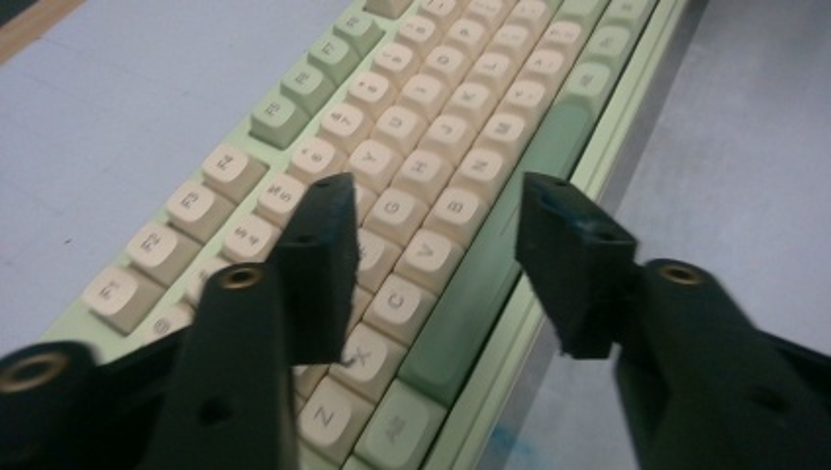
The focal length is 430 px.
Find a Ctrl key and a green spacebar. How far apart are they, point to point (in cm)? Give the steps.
Ctrl key: pixel (122, 294), depth ~ 13.7 cm
Green spacebar: pixel (441, 355), depth ~ 12.2 cm
Offset across the image ~ 10.4 cm
Depth offset = 13.7 - 12.2 = 1.5 cm
Straight-line distance = sqrt(offset across the image**2 + depth offset**2) = sqrt(10.4**2 + 1.5**2) = 10.5 cm
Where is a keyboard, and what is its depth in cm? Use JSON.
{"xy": [445, 94], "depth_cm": 17.1}
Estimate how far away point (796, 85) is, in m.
0.183
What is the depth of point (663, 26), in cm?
18.3
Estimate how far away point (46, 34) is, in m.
0.296
